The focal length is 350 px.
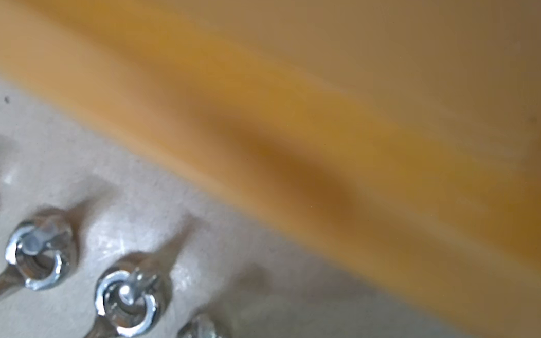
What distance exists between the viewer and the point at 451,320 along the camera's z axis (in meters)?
0.096

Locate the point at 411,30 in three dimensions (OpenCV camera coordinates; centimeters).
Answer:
(2.9, -2.8, 8.6)

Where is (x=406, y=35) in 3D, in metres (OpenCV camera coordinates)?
(0.028, -0.027, 0.086)

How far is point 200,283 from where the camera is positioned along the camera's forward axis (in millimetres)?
98

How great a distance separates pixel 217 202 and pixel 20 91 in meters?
0.066

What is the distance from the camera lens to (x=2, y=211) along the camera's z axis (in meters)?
0.097

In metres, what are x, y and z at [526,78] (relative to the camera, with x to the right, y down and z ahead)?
(0.052, -0.017, 0.087)

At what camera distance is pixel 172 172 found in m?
0.094

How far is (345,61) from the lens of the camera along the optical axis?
86mm

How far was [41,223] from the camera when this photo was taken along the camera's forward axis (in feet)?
0.300

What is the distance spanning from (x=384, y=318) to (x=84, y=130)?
9.6 cm

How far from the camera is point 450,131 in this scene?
3.45 inches

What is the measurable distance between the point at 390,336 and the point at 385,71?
6.3 cm

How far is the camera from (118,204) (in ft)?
0.315

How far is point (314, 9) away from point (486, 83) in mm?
39

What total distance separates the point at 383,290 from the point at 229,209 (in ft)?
0.145

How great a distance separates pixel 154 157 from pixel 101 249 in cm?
3.2

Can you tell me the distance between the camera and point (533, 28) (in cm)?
8.6
